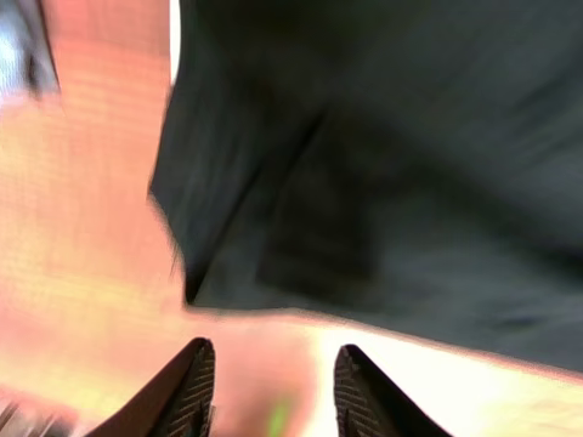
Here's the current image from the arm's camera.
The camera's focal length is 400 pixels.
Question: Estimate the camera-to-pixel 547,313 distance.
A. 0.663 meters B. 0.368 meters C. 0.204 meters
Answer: C

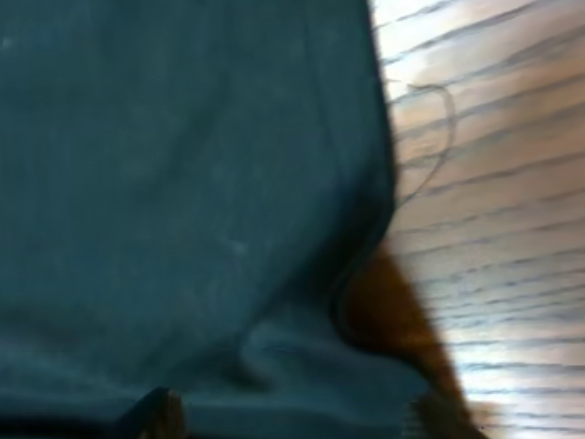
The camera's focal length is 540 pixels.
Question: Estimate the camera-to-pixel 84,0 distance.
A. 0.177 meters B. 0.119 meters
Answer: A

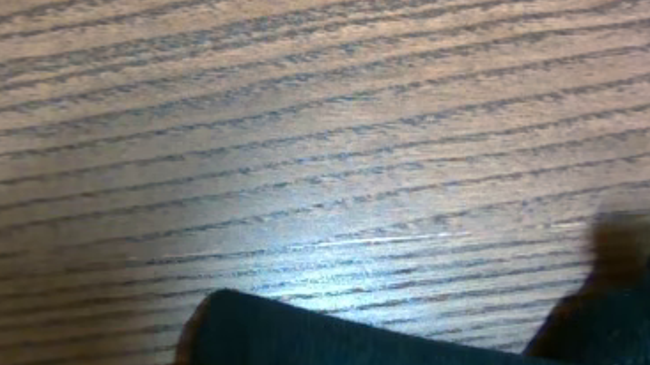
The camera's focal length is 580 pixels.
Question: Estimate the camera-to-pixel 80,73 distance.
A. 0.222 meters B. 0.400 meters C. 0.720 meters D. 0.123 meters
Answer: D

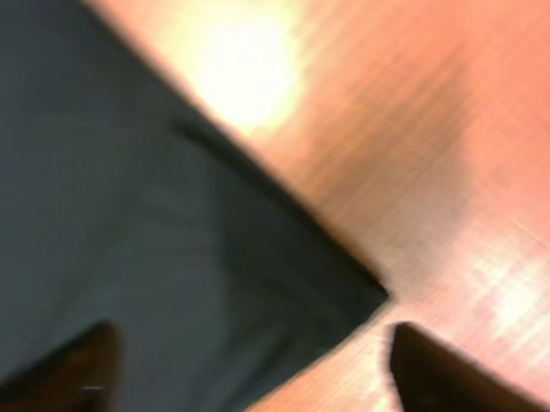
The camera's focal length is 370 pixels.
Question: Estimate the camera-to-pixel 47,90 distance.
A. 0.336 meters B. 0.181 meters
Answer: B

